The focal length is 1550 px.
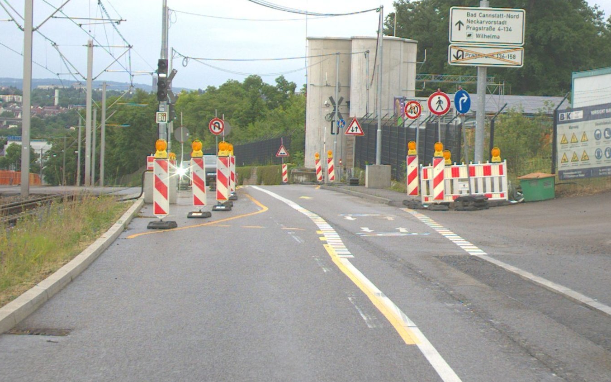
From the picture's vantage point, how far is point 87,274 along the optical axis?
17.9 metres

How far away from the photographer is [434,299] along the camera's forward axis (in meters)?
16.2

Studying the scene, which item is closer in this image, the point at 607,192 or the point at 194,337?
the point at 194,337

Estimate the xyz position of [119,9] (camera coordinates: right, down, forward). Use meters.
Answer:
(-7.09, -6.85, 59.08)

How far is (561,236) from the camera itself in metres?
28.0

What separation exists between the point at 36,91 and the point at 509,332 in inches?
1550

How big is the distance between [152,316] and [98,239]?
30.7ft

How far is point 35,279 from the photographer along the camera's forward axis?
17.1 meters

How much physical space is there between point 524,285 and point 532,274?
3.36ft

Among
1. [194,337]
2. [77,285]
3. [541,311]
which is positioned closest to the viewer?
[194,337]

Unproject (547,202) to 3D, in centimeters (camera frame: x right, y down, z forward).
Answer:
(595, 28, 3808)

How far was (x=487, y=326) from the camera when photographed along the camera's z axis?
13.8 meters

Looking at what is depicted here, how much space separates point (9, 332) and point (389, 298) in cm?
518

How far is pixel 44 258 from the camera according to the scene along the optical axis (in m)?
19.2

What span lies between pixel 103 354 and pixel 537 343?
140 inches

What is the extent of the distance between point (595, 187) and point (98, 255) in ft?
64.7

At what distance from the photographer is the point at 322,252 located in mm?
23561

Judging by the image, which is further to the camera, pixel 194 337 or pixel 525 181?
pixel 525 181

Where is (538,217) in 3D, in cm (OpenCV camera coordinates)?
(513, 57, 3397)

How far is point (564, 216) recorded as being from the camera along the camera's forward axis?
3374 centimetres

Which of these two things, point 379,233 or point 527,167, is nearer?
point 379,233

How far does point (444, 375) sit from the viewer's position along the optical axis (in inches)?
428

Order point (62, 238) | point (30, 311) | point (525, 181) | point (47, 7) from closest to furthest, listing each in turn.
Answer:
1. point (30, 311)
2. point (62, 238)
3. point (525, 181)
4. point (47, 7)
